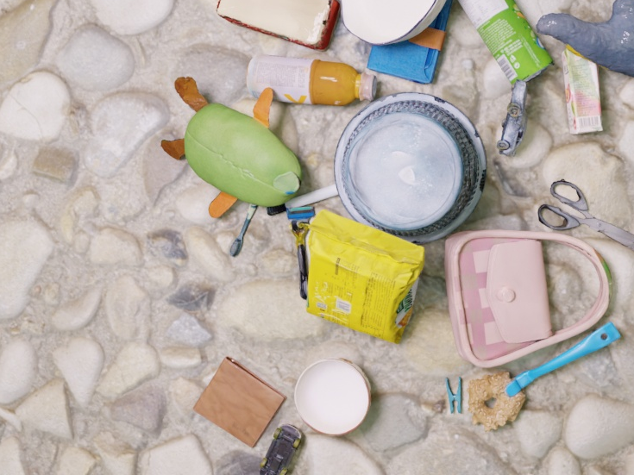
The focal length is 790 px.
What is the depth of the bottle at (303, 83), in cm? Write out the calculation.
Opposite edges: (246, 76), (375, 87)
True size ≈ 19.2 cm
Size in the image = √((375 − 246)² + (87 − 76)²) = 129 px
Distance from the camera = focal length × true size ÷ size in the image = 790 × 19.2 ÷ 129 = 117.6 cm
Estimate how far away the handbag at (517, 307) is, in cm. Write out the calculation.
Opposite edges: (447, 298), (610, 298)
True size ≈ 23.3 cm
Size in the image = 610 − 447 = 163 px
Distance from the camera = focal length × true size ÷ size in the image = 790 × 23.3 ÷ 163 = 112.9 cm
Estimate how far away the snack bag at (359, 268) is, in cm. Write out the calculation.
Opposite edges: (295, 243), (416, 287)
True size ≈ 17.9 cm
Size in the image = √((416 − 295)² + (287 − 243)²) = 129 px
Distance from the camera = focal length × true size ÷ size in the image = 790 × 17.9 ÷ 129 = 109.6 cm
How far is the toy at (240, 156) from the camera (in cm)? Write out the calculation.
Opposite edges: (161, 147), (288, 147)
True size ≈ 18.8 cm
Size in the image = 288 − 161 = 127 px
Distance from the camera = focal length × true size ÷ size in the image = 790 × 18.8 ÷ 127 = 116.9 cm
